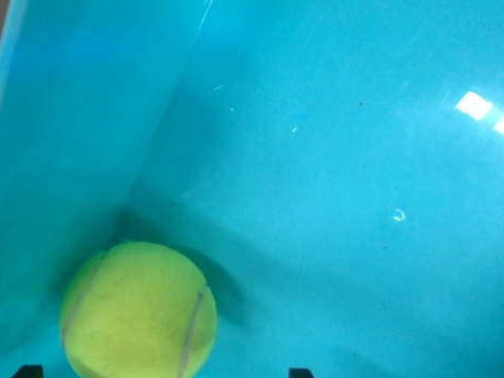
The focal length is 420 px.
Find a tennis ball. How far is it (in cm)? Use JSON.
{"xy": [138, 307], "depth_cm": 16.0}
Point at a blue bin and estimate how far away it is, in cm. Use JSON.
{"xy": [319, 132], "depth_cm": 16.9}
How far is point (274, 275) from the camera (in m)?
0.19
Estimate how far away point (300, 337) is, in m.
0.20
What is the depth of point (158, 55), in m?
0.15
